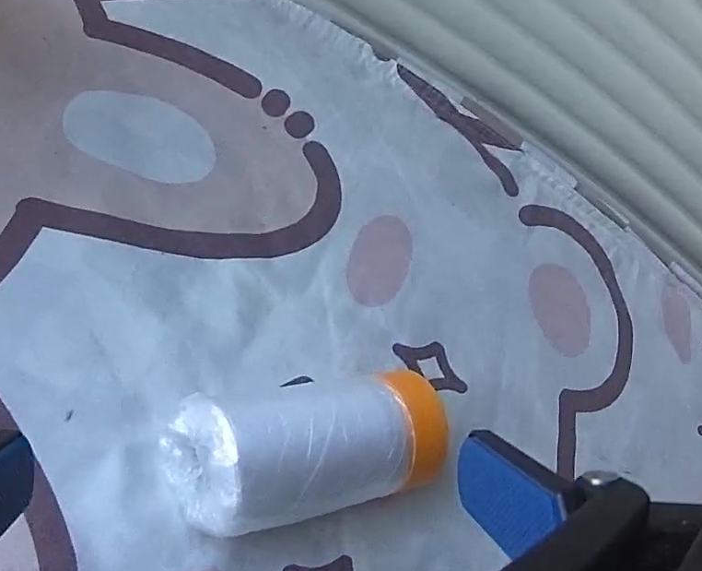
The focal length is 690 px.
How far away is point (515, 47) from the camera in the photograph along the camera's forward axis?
0.339m

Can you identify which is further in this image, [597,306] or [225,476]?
[597,306]

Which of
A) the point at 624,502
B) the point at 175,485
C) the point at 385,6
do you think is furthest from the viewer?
the point at 385,6

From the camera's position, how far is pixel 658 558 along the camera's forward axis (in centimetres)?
9.4

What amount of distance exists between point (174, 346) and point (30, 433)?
61mm

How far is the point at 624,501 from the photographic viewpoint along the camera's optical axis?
0.313 feet

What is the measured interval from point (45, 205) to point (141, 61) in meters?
0.088

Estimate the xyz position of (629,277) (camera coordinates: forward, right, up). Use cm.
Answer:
(37.6, 16.2, 0.4)

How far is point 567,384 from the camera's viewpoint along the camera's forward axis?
0.324m

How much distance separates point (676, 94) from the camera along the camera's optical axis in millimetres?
329

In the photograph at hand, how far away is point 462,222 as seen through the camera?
33.1cm

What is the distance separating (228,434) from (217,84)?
0.563 feet

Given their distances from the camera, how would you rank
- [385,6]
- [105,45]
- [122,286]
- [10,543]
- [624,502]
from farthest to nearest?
[385,6], [105,45], [122,286], [10,543], [624,502]

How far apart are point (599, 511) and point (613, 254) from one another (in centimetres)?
30.8

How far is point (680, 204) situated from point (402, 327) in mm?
214

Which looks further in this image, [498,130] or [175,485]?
[498,130]

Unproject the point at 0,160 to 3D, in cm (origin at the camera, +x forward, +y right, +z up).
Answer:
(23.7, -13.3, 4.8)

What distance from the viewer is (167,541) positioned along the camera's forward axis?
206 millimetres

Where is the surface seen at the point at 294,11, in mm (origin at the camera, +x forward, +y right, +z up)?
(338, -26, 142)

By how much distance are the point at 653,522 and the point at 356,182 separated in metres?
0.236

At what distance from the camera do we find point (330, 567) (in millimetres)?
230

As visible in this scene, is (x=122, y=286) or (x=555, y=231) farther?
(x=555, y=231)

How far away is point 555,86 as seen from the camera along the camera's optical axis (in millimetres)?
350
